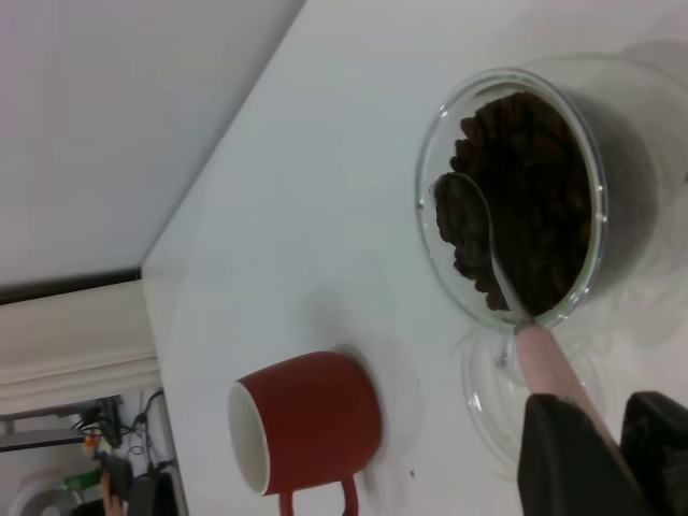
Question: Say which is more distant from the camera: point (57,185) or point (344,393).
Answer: Point (57,185)

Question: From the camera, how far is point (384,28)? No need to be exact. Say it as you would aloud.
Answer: Fifteen inches

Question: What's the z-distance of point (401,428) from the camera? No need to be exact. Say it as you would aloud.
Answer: Seventeen inches

